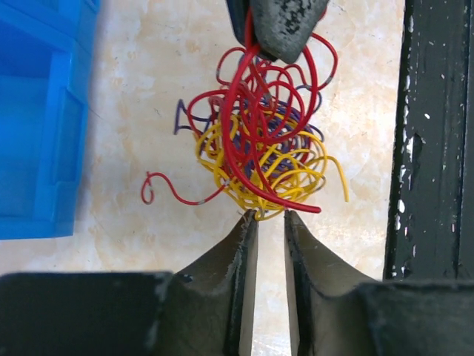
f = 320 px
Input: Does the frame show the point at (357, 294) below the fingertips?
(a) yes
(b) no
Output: a
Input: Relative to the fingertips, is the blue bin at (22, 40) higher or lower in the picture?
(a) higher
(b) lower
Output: a
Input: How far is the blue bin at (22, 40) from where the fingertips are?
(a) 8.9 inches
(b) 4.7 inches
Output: a
